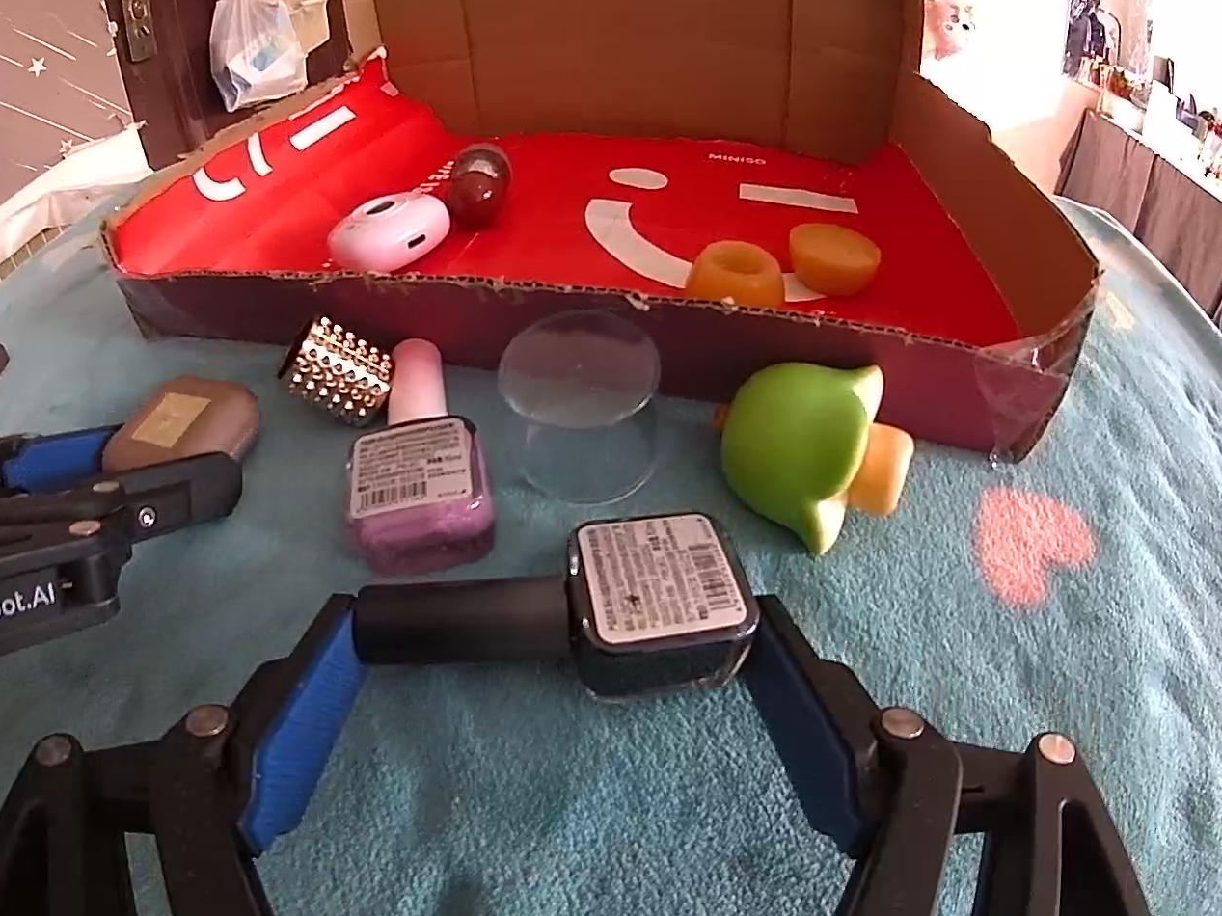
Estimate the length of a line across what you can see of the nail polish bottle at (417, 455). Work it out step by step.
Physical size: about 3.3 cm
Opposite edges: (348, 469), (479, 444)
Size in the image = sqrt((479 - 348)^2 + (469 - 444)^2) = 133 px
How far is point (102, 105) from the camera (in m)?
0.554
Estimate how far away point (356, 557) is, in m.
0.144
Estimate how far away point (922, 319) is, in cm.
18.7
